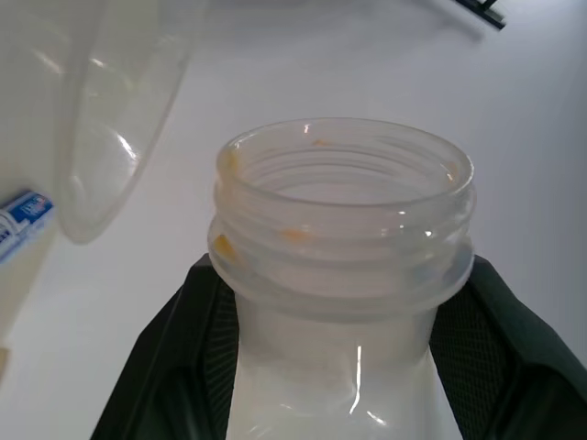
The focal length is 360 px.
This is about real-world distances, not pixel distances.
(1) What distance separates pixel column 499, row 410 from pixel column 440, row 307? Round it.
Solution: 0.02 m.
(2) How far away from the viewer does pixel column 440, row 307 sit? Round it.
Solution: 0.08 m.
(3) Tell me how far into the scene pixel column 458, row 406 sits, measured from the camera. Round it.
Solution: 0.07 m.
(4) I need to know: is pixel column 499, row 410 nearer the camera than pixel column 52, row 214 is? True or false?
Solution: True.
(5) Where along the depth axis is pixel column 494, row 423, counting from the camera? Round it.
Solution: 0.06 m.
